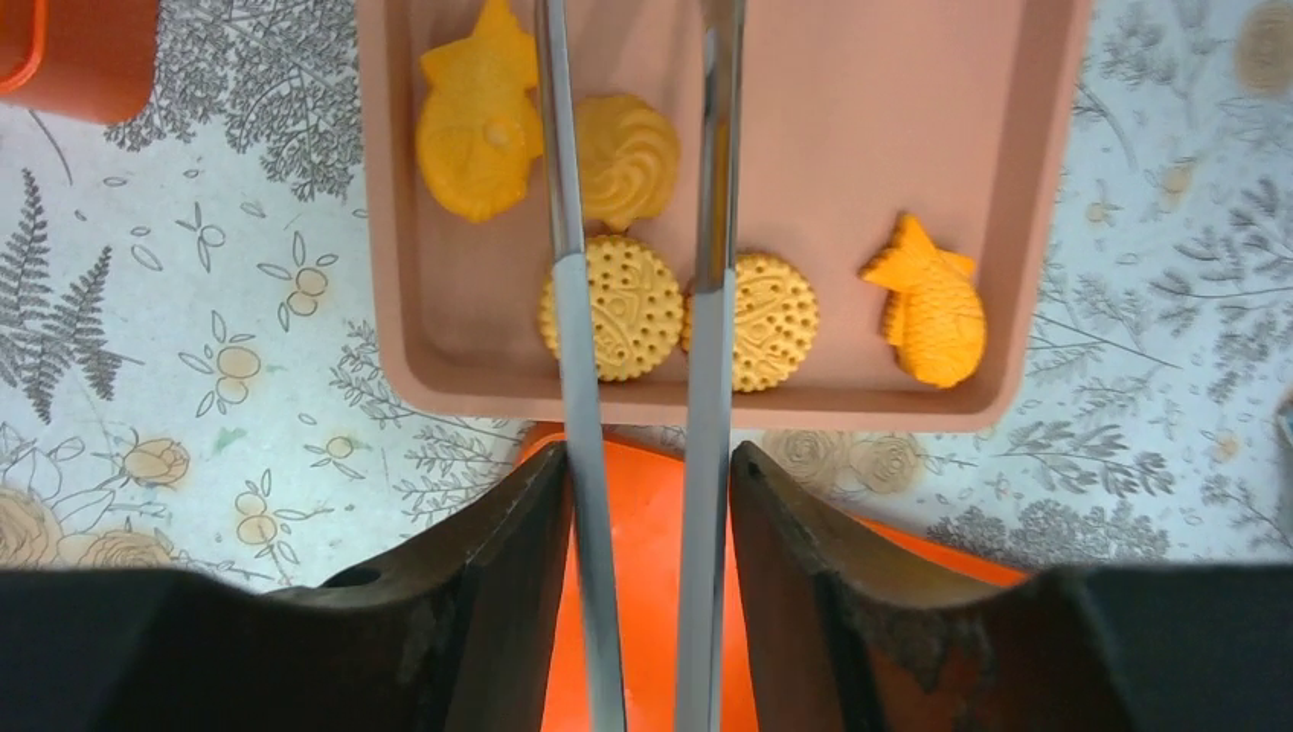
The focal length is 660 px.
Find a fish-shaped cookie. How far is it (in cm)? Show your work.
Location: (935, 327)
Edges: (898, 223), (961, 380)
Apparent size = √((961 − 898)² + (380 − 223)²) = 169 px
Actual size ≈ 6.2 cm
Distance from the camera = focal length × actual size / apparent size = 660 × 6.2 / 169 = 24.2 cm
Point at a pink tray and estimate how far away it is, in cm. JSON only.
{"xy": [909, 92], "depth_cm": 23.1}
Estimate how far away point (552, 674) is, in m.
0.267
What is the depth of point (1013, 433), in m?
0.298
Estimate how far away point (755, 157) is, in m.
0.224
